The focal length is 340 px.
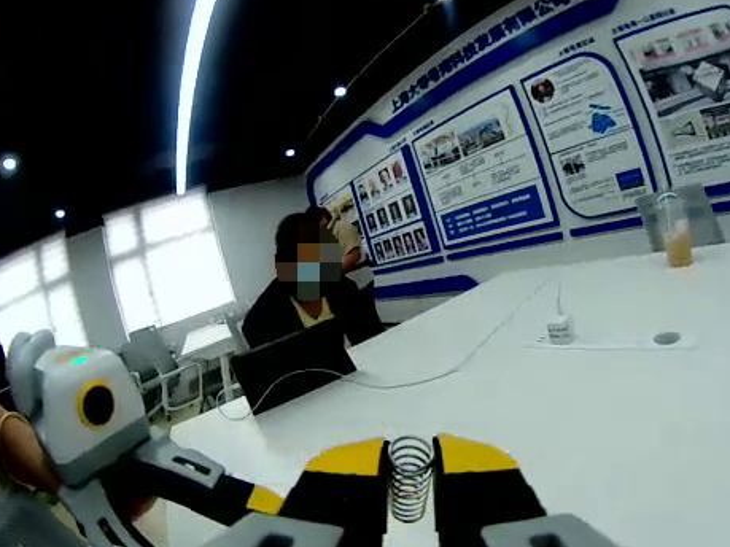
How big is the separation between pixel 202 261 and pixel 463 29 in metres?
4.224

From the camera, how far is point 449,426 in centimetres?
34.9

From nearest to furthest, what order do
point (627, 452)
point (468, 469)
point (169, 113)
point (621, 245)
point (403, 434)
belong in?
point (468, 469) < point (627, 452) < point (403, 434) < point (621, 245) < point (169, 113)

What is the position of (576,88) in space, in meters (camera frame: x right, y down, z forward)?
(1.293, -1.209, 1.576)

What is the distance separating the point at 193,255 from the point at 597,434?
4.921 metres

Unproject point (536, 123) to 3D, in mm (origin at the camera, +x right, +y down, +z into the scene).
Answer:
(1142, -1052, 1914)

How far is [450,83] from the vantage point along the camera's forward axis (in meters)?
2.388

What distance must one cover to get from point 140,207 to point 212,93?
2200 mm

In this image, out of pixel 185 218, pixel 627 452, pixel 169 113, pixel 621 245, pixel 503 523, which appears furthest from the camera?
pixel 185 218

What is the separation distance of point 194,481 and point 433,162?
9.819 ft

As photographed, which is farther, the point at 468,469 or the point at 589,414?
the point at 589,414

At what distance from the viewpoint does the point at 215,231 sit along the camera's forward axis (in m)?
4.520

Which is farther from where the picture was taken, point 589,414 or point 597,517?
point 589,414

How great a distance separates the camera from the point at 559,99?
1.707m

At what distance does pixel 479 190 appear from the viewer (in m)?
2.534

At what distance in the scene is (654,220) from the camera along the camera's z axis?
103.9cm

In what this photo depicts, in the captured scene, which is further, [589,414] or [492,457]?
[589,414]

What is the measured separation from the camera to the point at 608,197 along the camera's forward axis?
65.63 inches

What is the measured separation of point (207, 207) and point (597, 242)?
15.565 feet

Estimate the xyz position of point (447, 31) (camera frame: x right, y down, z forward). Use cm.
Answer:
(60.5, -203.2, 219.4)

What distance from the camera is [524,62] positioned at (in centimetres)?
180.4

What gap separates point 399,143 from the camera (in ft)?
10.237

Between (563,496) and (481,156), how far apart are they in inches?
102.01
